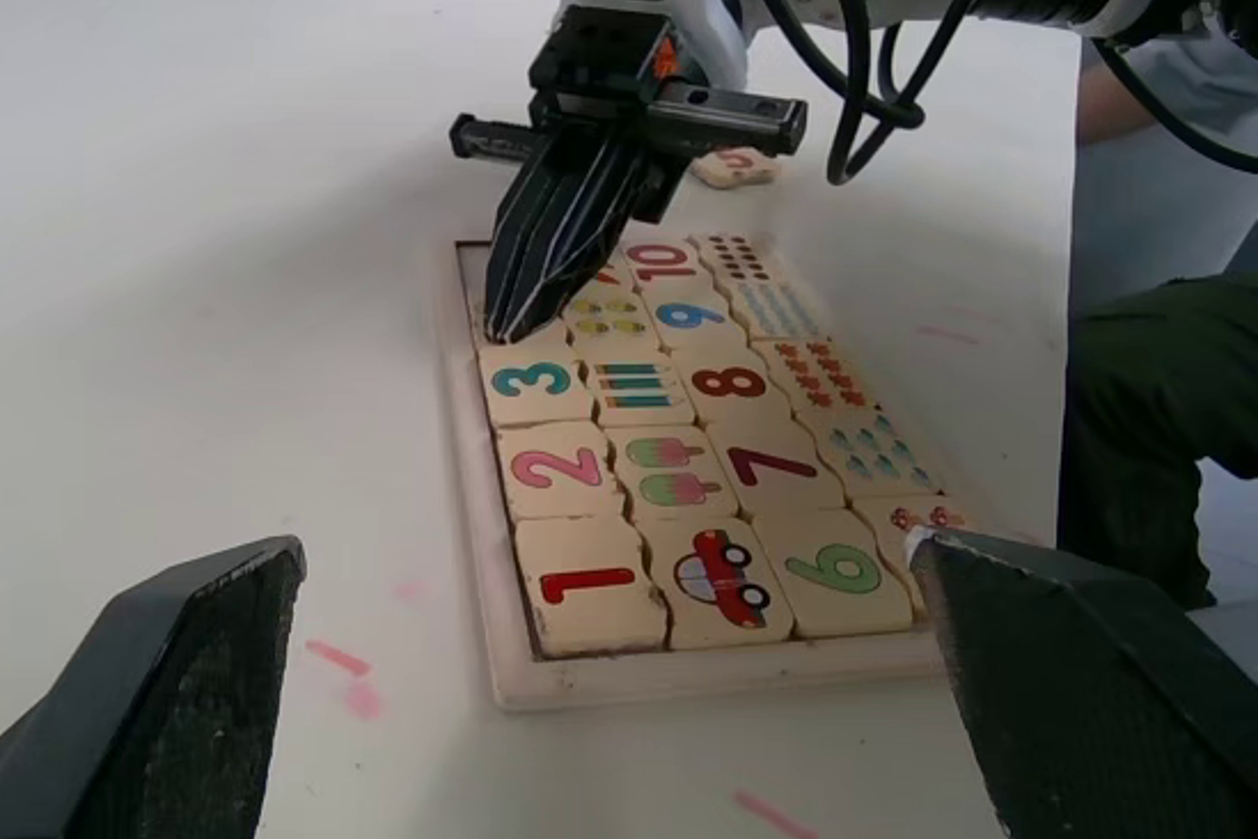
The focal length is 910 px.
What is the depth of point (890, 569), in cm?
20.6
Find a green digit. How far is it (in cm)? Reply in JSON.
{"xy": [832, 560], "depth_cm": 20.5}
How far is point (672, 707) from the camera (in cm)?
17.8
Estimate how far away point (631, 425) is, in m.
0.239
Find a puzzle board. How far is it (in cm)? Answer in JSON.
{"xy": [695, 491], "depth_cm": 22.0}
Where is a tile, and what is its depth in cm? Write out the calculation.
Location: (594, 597)
Edge pixels: (528, 590), (649, 580)
Size in pixels = sqrt((649 - 528)**2 + (590 - 580)**2) = 121 px
Physical size ~ 2.6 cm
Distance from the camera = focal length * physical size / size in pixels = 910 * 2.6 / 121 = 19.6 cm
